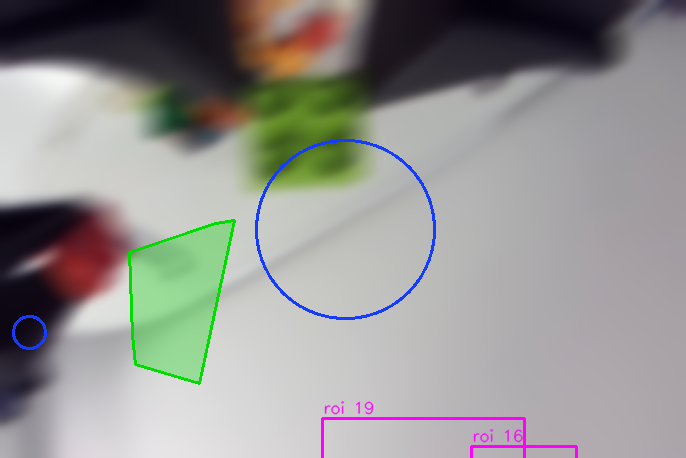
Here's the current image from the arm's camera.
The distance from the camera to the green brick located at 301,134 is 95 mm.
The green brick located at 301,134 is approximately 30 mm in width.
